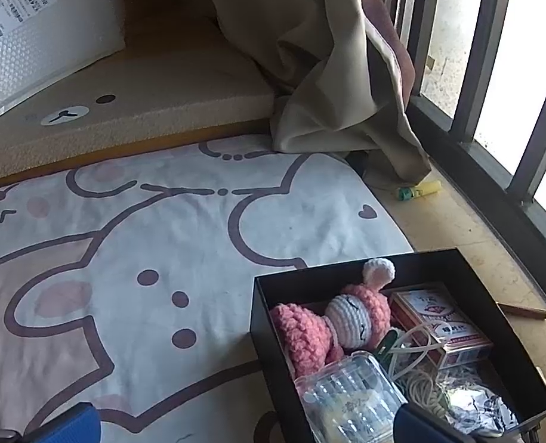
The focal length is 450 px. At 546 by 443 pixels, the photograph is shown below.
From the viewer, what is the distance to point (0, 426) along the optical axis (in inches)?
11.35

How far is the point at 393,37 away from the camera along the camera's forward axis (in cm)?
51.7

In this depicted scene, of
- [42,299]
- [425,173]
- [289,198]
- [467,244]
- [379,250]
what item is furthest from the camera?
[425,173]

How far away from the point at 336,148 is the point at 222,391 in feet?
1.26

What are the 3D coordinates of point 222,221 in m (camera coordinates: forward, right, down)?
(0.483, -0.054, 0.000)

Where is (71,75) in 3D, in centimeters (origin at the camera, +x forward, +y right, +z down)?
(65.2, -32.0, -25.3)

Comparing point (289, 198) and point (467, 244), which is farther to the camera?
point (467, 244)

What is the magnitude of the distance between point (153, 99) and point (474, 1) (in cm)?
44.5

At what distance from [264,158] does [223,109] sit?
85mm

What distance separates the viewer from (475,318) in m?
0.36

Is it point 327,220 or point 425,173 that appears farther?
point 425,173

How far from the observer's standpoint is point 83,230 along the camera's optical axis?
0.47 metres

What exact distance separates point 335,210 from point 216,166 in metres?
0.16

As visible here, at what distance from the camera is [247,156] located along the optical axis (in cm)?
58.5

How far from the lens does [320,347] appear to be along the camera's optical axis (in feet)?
1.07

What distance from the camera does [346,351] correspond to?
13.89 inches

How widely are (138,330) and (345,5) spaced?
409mm

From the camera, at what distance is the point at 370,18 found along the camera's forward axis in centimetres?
50.5

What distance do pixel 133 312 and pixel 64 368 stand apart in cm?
8.2

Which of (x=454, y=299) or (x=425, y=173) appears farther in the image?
(x=425, y=173)

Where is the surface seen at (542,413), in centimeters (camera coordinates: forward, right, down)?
(26.3, 20.3, 13.1)

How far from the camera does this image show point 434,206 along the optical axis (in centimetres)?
61.5

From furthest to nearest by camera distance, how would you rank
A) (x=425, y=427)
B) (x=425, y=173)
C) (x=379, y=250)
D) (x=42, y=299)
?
(x=425, y=173) → (x=379, y=250) → (x=42, y=299) → (x=425, y=427)
